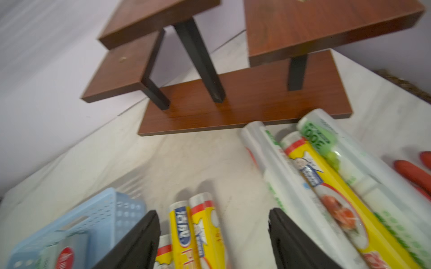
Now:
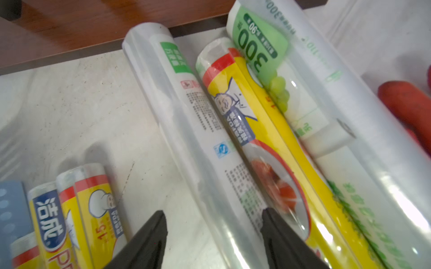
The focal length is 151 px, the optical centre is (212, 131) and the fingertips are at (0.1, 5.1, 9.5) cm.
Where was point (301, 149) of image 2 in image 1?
[352, 191]
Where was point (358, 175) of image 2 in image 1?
[389, 205]
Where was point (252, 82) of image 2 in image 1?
[316, 153]
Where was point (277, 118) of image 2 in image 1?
[334, 173]
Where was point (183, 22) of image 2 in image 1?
[267, 120]
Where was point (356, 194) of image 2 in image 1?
[391, 216]
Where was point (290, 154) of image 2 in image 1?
[346, 192]
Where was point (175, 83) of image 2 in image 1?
[276, 150]
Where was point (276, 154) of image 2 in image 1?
[338, 191]
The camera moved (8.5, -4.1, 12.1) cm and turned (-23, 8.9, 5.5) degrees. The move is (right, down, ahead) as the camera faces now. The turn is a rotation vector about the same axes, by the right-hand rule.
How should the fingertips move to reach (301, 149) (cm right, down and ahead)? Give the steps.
Match in image 1: (352, 191)
Lens distortion: small, but non-square pixels can throw off triangulation
Depth ≈ 10.1 cm
Right of the camera = (x - centre x) * depth / focal length = (301 - 212) * 10.1 / 151 = 6.0 cm
Down from the camera = (y - centre y) * depth / focal length = (149 - 131) * 10.1 / 151 = 1.2 cm
Offset = (right, down, depth) - fingertips = (6.0, 1.2, 10.1) - (0.1, 5.1, 9.5) = (5.9, -3.9, 0.6) cm
Would the fingertips close on that exact spot? no
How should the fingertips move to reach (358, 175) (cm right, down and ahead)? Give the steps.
Match in image 1: (389, 205)
Lens distortion: small, but non-square pixels can throw off triangulation
Depth ≈ 8.5 cm
Right of the camera ≈ 8.2 cm
Down from the camera ≈ 2.3 cm
Offset = (right, down, depth) - fingertips = (8.2, 2.3, 8.5) - (0.1, 5.1, 9.5) = (8.1, -2.8, -1.0) cm
Would the fingertips close on that exact spot? no
